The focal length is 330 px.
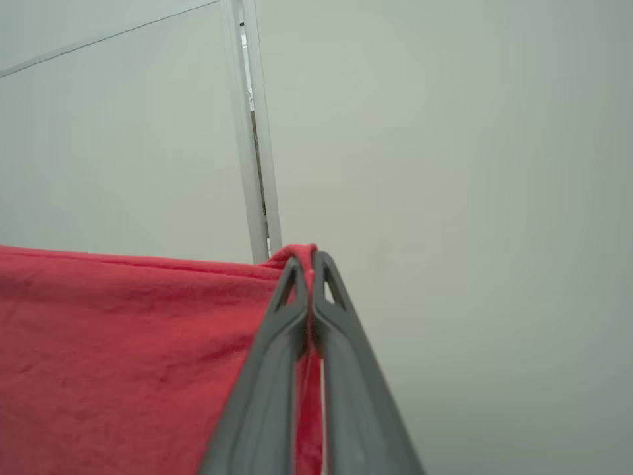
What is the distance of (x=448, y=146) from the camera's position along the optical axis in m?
0.56

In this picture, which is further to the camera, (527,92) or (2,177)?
(2,177)

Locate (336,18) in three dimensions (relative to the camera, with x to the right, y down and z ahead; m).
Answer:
(0.035, -0.377, 0.555)

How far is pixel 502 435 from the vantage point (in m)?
0.71

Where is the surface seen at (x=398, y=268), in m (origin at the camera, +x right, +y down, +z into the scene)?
(0.174, 0.067, 0.702)

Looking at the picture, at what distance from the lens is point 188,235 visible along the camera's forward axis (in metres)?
0.80

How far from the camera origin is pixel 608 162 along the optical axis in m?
0.52

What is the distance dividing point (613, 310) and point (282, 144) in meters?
0.71

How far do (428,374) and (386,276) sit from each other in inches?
9.28

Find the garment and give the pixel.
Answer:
(75, 342)

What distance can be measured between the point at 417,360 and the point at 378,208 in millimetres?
354

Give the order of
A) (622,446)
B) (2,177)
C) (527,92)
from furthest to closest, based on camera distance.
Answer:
(2,177) → (622,446) → (527,92)

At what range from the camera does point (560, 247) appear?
600mm

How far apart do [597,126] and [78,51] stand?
1.09 m

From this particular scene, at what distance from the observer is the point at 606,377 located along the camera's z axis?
0.65 m

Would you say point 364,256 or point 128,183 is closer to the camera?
point 364,256

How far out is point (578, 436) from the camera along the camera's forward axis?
679mm

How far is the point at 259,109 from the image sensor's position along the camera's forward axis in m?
0.61
